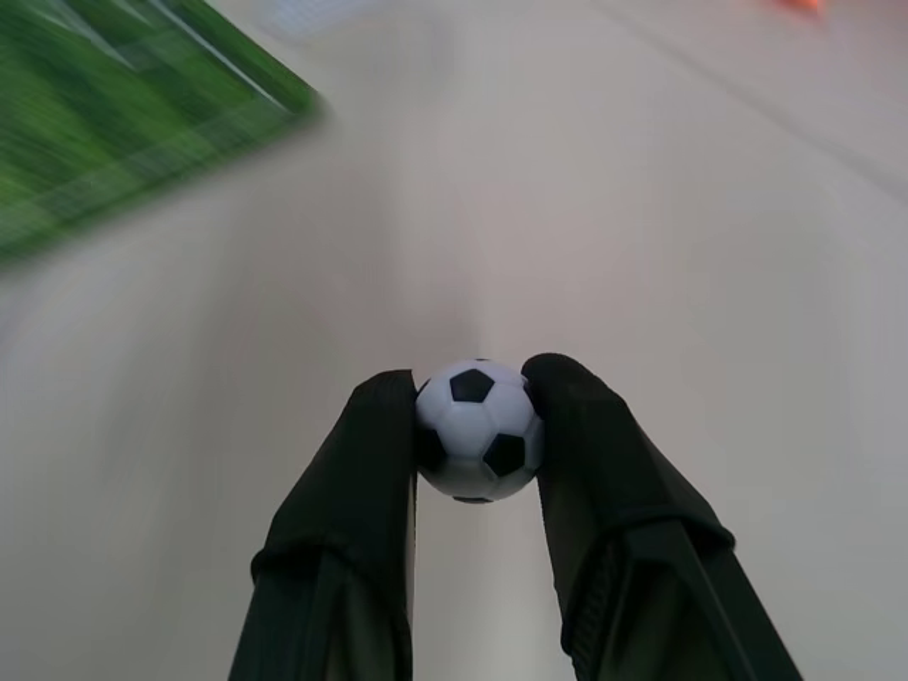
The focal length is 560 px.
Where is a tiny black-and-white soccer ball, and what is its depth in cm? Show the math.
Pixel: (474, 430)
Endpoints: (480, 359), (480, 501)
Size in the image = 501 - 359 = 142 px
Real size: about 2.1 cm
Depth = focal length * real size / size in the image = 560 * 2.1 / 142 = 8.3 cm
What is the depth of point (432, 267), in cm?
18.3
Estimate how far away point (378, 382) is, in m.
0.083
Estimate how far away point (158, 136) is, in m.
0.193
